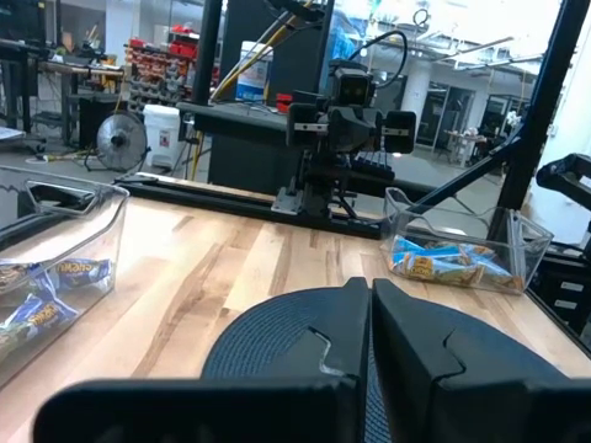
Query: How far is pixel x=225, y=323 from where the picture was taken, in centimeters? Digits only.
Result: 52.8
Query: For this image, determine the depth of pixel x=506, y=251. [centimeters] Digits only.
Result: 78.0
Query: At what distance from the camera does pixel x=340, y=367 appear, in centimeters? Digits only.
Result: 5.9
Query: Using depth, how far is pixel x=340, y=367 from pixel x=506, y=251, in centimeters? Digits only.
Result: 83.9
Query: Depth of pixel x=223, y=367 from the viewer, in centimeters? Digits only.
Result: 43.9
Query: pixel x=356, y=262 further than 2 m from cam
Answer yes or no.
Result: no
